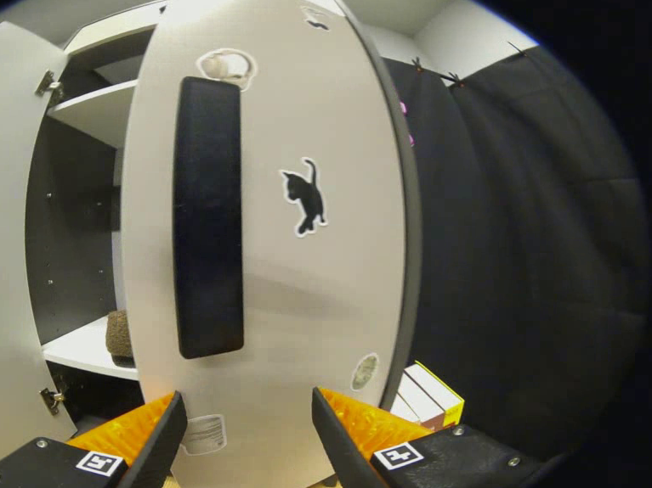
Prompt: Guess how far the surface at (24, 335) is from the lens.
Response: about 17 centimeters

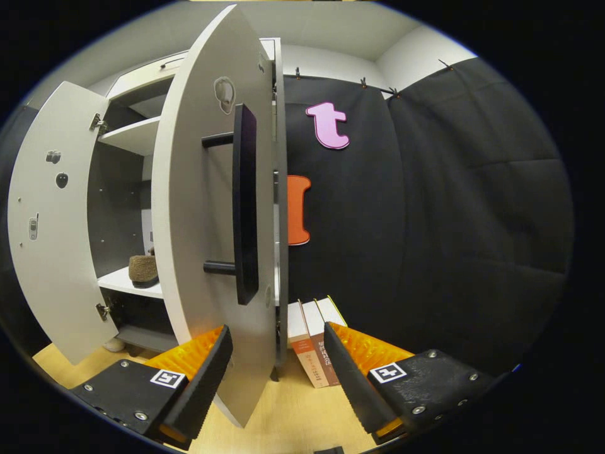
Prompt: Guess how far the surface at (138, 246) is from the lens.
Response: about 55 centimeters

